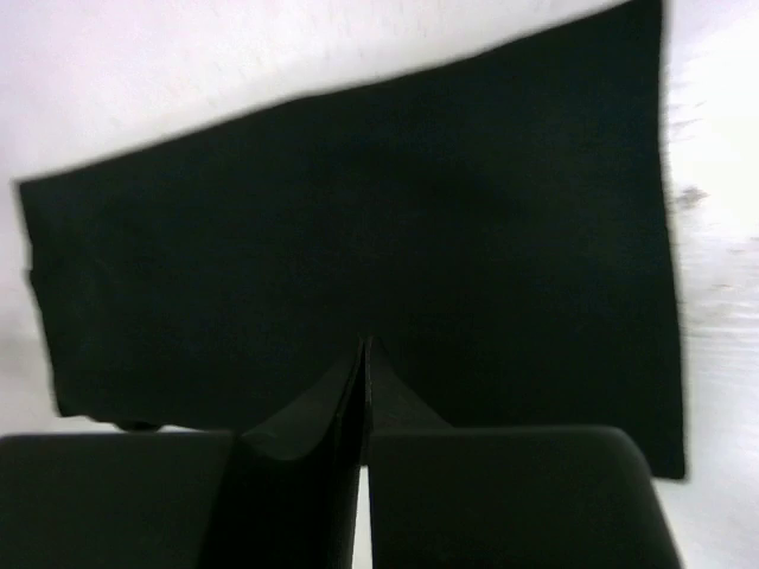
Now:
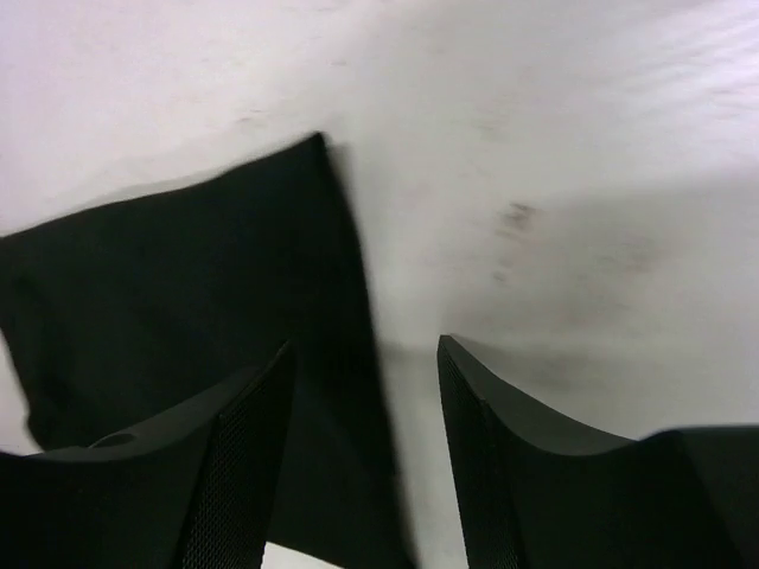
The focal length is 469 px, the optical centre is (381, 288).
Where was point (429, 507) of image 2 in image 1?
hidden
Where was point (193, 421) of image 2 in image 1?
on the gripper
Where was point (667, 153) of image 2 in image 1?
out of view
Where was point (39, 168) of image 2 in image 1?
[117, 93]
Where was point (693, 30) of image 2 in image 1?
out of view
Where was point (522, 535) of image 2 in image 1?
on the gripper
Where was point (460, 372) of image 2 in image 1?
on the gripper
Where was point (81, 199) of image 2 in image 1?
[170, 130]
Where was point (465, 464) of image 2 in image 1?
on the gripper
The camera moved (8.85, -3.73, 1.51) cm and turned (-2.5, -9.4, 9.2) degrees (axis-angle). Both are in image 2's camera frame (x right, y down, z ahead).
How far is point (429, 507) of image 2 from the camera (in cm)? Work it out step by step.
Same point in image 1: hidden, so can't triangulate
Depth ≈ 17.1 cm
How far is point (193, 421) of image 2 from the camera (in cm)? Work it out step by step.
Same point in image 1: it moves with the camera, so can't triangulate
Depth ≈ 8.5 cm
